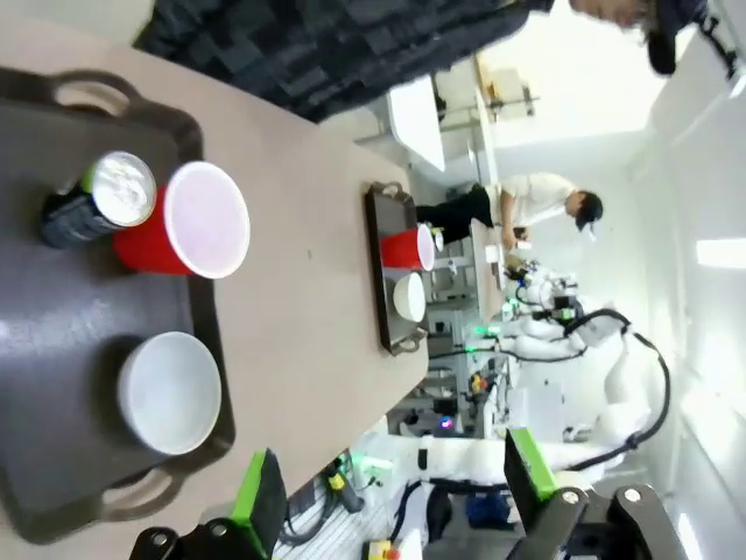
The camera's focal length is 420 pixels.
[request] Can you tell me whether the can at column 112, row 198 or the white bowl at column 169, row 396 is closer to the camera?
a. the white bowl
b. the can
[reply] b.
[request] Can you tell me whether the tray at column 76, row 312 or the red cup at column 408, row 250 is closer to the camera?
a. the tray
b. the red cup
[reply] a.
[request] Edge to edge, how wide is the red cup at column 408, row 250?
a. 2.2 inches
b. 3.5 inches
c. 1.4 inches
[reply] b.
